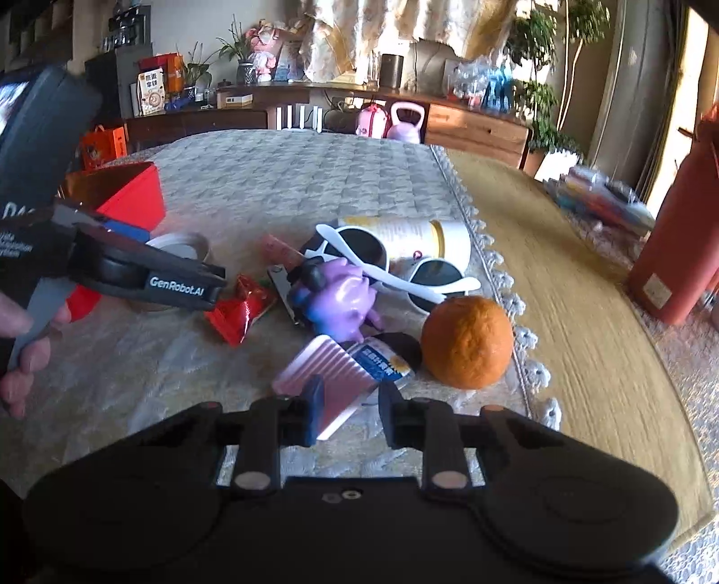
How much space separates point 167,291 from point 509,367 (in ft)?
0.677

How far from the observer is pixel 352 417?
17.2cm

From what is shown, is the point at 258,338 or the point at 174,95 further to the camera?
the point at 174,95

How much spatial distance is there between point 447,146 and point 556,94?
70.6 centimetres

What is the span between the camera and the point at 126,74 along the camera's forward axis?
1.459m

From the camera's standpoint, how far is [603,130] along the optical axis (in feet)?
3.794

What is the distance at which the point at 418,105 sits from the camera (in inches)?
55.22

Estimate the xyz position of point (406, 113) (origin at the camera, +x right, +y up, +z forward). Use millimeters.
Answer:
(264, 975, 1473)

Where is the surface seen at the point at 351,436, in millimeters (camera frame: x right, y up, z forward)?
(-1, -66, 163)

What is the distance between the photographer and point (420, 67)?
4.924ft

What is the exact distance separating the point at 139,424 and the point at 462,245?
0.809ft

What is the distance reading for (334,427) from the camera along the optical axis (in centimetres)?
15.0

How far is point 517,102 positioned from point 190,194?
1797 mm

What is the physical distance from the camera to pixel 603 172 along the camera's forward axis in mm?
1253

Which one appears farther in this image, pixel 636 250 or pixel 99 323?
pixel 636 250

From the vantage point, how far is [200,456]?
0.203ft

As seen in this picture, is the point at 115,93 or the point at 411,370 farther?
the point at 115,93

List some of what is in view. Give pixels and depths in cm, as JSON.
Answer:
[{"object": "pink ribbed card", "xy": [332, 373], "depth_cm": 14.9}, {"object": "can", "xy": [414, 236], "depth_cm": 23.6}, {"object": "orange", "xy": [467, 341], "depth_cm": 16.0}]
